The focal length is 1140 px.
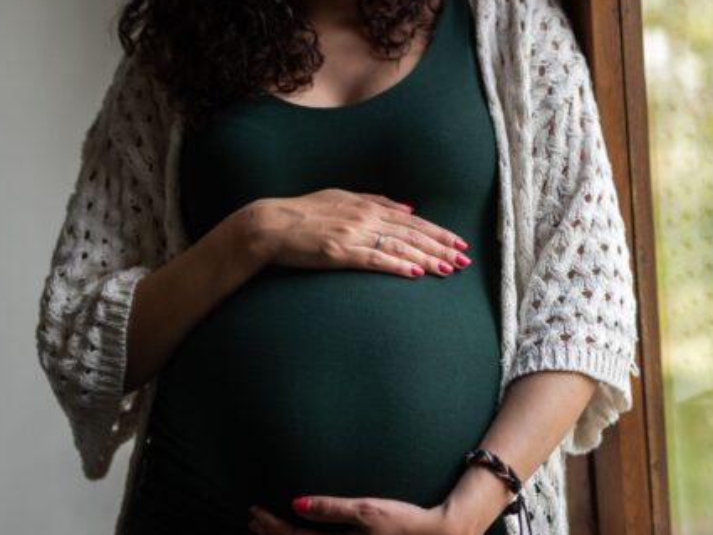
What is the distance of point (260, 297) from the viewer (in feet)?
3.77

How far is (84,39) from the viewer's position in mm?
2537

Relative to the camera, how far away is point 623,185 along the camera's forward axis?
139 cm

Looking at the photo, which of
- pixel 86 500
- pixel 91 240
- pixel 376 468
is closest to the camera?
pixel 376 468

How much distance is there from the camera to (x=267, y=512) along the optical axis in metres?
1.08

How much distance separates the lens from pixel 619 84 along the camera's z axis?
1388 millimetres

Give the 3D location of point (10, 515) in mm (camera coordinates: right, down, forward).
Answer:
(-722, 521, 2439)

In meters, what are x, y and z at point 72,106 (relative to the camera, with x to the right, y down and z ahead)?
(-0.61, -0.35, 2.53)

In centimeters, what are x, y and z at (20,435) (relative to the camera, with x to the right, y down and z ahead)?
(-71, 36, 246)

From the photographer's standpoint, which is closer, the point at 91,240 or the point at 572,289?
the point at 572,289

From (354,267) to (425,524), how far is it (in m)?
0.27

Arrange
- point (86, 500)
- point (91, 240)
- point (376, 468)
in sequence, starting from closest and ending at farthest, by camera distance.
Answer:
point (376, 468)
point (91, 240)
point (86, 500)

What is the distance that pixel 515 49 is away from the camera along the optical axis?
1197mm

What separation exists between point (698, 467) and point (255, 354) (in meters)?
0.61

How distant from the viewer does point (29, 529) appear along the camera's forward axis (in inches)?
96.5

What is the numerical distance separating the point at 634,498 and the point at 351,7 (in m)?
0.69

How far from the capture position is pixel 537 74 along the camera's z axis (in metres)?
1.19

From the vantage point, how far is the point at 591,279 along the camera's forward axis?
3.62ft

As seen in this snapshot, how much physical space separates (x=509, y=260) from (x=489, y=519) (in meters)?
0.27

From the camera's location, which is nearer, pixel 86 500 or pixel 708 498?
pixel 708 498

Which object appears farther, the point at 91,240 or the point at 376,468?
the point at 91,240

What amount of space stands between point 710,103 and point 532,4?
0.83 feet

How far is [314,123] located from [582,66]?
0.30 meters
